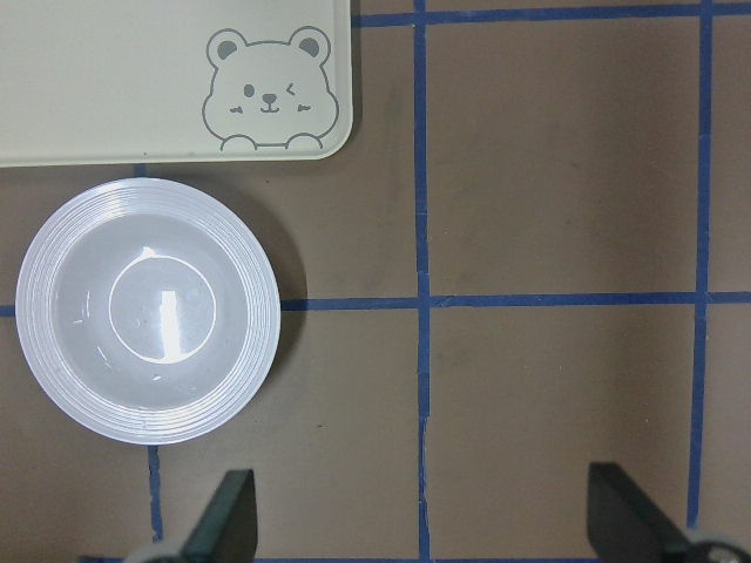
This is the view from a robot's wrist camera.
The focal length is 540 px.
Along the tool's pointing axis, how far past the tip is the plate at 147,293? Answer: 31.8 cm
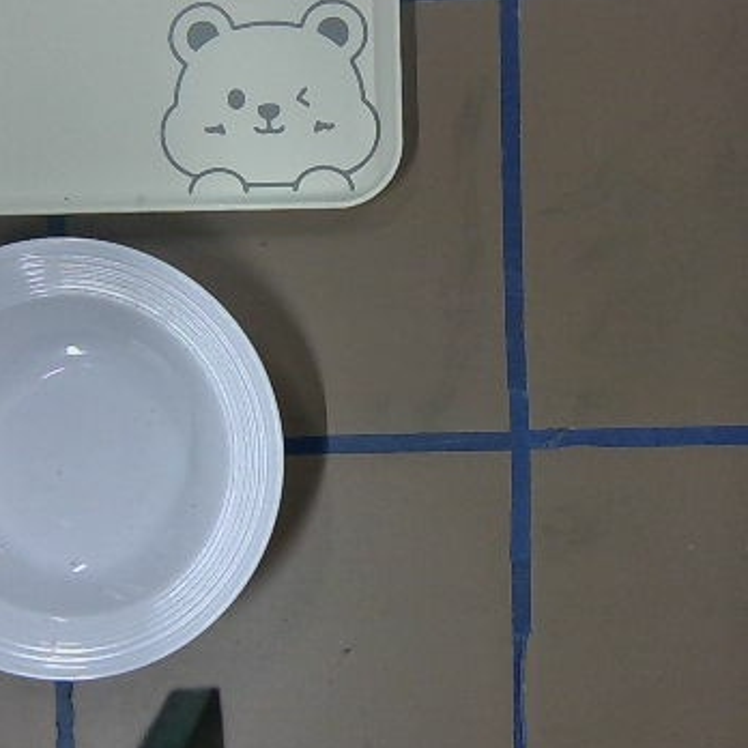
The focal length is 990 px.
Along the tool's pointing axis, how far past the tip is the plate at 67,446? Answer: 36.5 cm
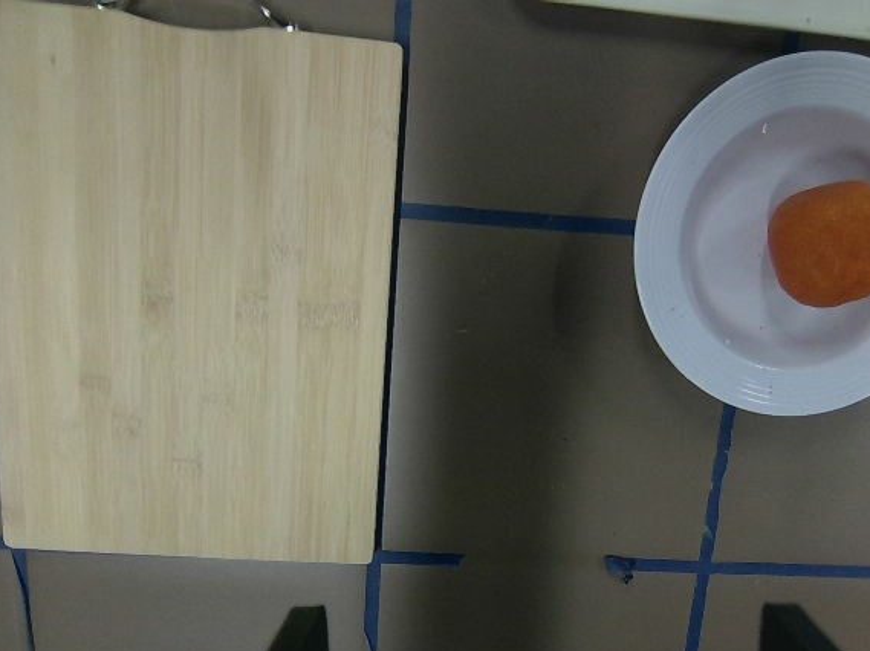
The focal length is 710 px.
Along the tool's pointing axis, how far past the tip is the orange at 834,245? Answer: 26.2 cm
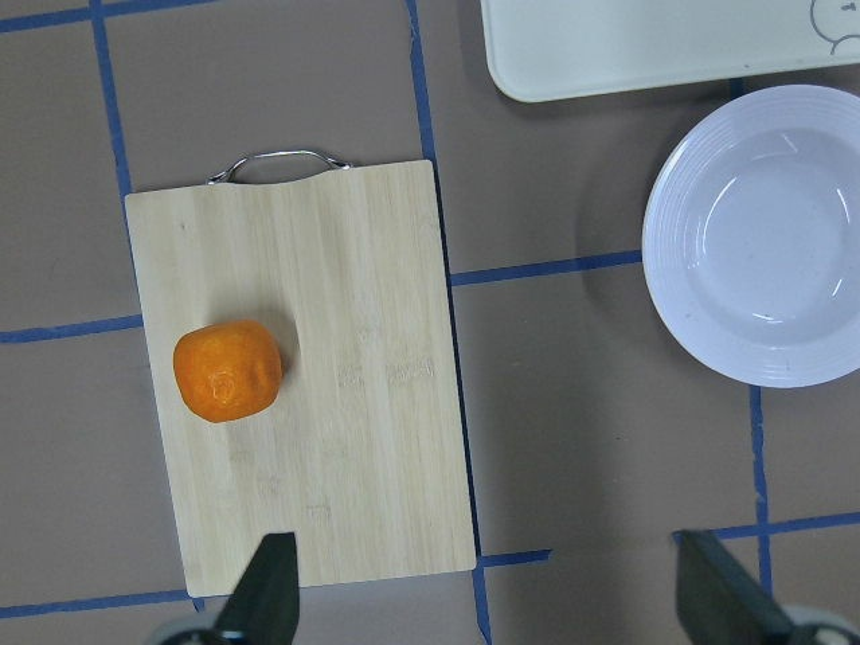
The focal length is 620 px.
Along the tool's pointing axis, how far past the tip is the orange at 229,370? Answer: 27.4 cm
